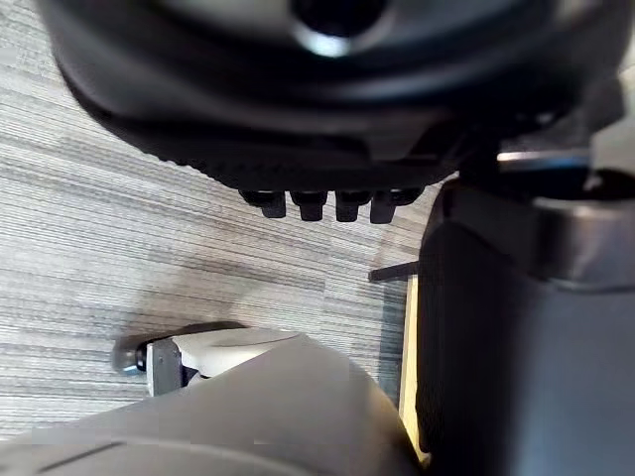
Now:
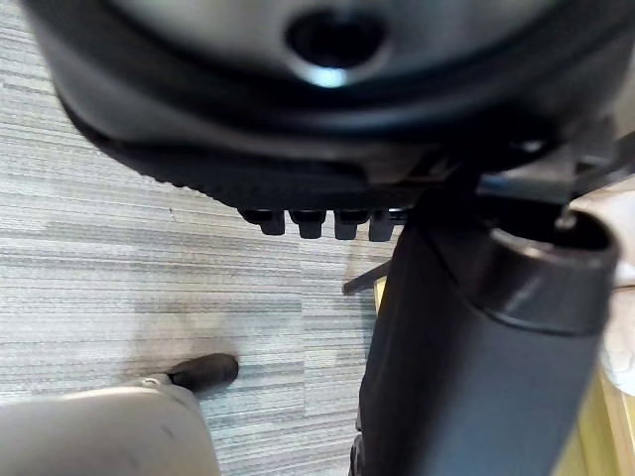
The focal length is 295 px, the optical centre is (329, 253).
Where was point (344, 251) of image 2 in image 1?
[378, 235]
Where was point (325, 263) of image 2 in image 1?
[356, 244]
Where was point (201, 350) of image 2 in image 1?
[215, 314]
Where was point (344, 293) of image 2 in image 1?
[370, 280]
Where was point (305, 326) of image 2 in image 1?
[324, 308]
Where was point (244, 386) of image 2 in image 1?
hidden
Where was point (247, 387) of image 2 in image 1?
hidden
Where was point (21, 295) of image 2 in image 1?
[21, 216]
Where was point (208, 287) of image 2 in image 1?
[232, 246]
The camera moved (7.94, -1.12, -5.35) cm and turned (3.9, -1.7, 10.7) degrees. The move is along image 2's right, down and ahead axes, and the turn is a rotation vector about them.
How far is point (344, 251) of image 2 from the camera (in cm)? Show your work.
Match in image 1: (378, 235)
Lens distortion: small
With the camera's turn undone = (378, 235) rotated by (-3.9, 1.7, -10.7) degrees = (384, 245)
Shift in x = 384 - 344 = 40 px
Pixels from centre = 384 - 329 = 55 px
Depth = (focal length · move right - pixels from centre · move ahead) / shift = (295 · 7.94 - 55 · (-5.35)) / 40 = (2342.3 - (-294.25)) / 40 = 2636.55 / 40 = 65.9 cm
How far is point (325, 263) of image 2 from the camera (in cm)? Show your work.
Match in image 1: (356, 244)
Lens distortion: small
With the camera's turn undone = (356, 244) rotated by (-3.9, 1.7, -10.7) degrees = (365, 258)
Shift in x = 365 - 325 = 40 px
Pixels from centre = 365 - 329 = 36 px
Depth = (focal length · move right - pixels from centre · move ahead) / shift = (295 · 7.94 - 36 · (-5.35)) / 40 = (2342.3 - (-192.6)) / 40 = 2534.9 / 40 = 63.4 cm
